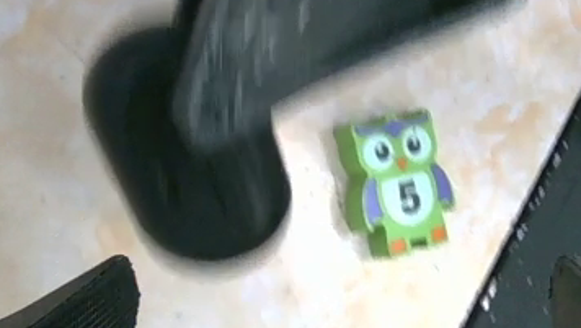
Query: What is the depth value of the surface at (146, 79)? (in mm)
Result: 156 millimeters
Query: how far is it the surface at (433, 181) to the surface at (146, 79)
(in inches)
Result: 9.0 inches
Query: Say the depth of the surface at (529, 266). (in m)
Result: 0.395 meters
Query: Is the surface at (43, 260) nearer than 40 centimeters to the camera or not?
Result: yes
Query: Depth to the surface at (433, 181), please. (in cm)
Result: 35.7 centimeters
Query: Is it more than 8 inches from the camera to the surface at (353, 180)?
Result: yes
